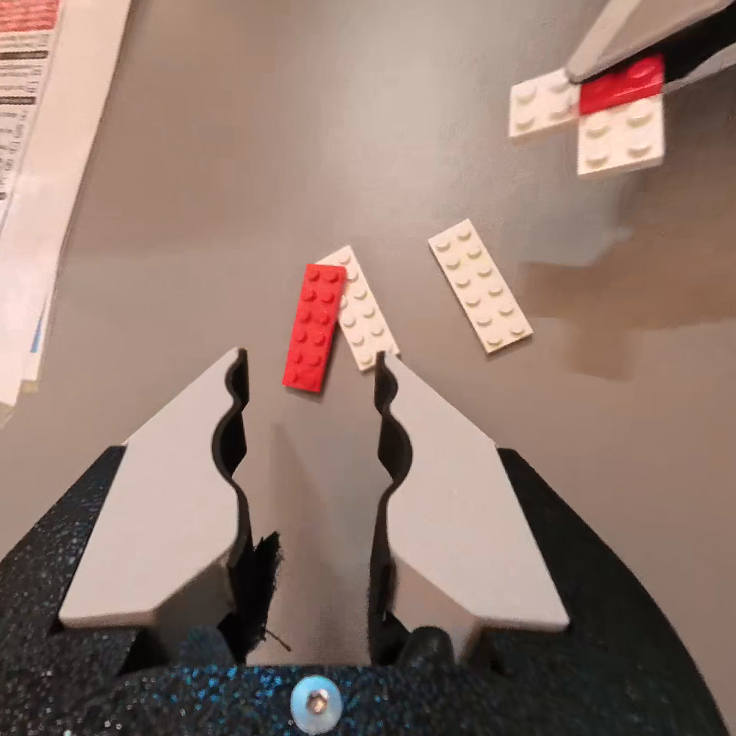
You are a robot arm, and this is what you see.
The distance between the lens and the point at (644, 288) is 15.9 cm.
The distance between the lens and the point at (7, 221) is 21.7 cm.
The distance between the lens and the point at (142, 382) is 18.4 cm.
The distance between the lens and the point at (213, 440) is 9.0 cm.
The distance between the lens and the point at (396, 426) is 10.2 cm.
